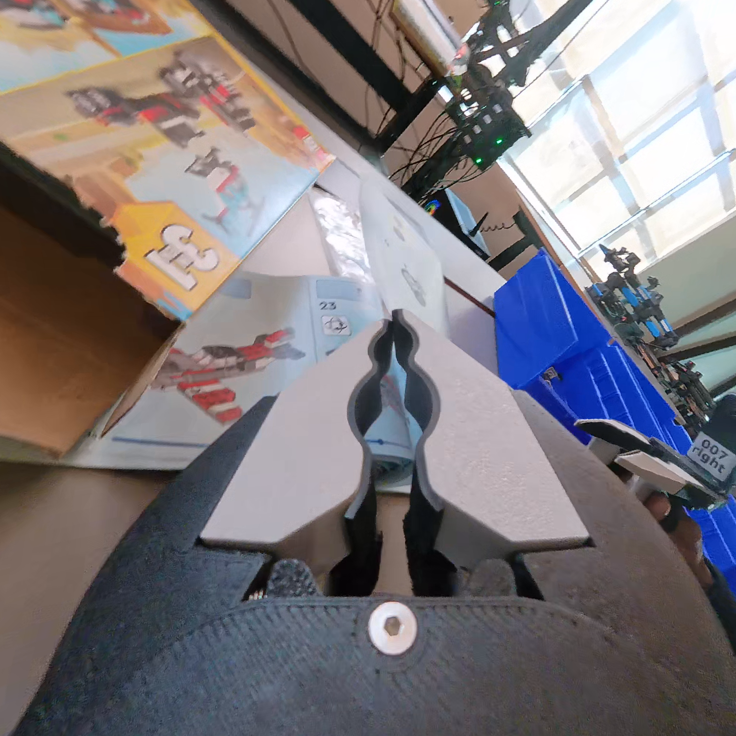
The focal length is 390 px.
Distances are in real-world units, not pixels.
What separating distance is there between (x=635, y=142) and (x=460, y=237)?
2138mm

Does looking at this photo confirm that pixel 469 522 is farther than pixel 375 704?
Yes

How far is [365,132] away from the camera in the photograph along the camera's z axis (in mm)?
2030

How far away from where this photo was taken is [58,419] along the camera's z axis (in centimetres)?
14.0

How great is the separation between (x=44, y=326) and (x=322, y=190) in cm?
29.2

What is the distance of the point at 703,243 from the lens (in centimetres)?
377.2

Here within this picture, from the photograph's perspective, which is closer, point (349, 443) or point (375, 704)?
point (375, 704)

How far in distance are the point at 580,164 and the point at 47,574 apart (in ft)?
12.209

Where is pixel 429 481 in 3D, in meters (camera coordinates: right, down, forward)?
(0.012, 0.021, 0.074)

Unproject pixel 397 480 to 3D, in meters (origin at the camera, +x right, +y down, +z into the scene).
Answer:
(0.019, 0.067, 0.237)

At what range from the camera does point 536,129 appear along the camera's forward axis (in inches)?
105.75

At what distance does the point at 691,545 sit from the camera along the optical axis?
33.3cm

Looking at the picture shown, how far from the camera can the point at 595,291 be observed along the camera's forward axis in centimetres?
226.6

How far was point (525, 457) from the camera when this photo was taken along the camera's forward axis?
0.077m

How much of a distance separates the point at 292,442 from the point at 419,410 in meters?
0.035

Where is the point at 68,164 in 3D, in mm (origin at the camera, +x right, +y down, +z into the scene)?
(-105, -72, 146)

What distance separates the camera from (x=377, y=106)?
222.6 cm

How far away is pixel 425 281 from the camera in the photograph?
210mm

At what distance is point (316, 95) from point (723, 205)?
3.925m

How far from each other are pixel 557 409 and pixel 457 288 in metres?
0.214
